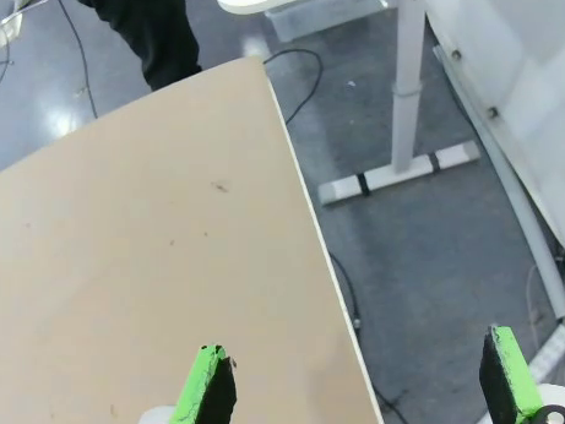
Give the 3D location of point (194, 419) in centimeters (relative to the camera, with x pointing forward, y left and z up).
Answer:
(9.9, 2.2, -5.1)

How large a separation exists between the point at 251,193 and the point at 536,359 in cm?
94.8

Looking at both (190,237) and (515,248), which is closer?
(190,237)

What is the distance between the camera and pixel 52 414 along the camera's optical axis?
0.345 meters

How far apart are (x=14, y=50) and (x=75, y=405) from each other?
2247mm

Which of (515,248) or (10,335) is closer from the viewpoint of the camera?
(10,335)

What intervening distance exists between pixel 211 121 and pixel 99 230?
157 millimetres

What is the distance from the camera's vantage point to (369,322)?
1096mm

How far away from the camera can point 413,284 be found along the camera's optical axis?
3.653ft

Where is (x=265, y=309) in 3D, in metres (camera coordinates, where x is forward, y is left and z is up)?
(0.368, 0.015, -0.082)

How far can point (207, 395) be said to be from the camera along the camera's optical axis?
0.366 feet

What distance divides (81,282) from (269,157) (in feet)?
0.715

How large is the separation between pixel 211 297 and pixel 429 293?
2.825 feet

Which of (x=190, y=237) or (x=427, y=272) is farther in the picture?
(x=427, y=272)

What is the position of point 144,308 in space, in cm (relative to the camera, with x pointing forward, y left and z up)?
(37.7, 12.5, -8.5)

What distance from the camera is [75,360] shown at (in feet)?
1.193

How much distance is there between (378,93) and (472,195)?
0.470m

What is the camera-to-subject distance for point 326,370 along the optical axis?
342 mm

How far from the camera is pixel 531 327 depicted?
1022 mm

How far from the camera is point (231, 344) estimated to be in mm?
358

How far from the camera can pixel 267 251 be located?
0.387m
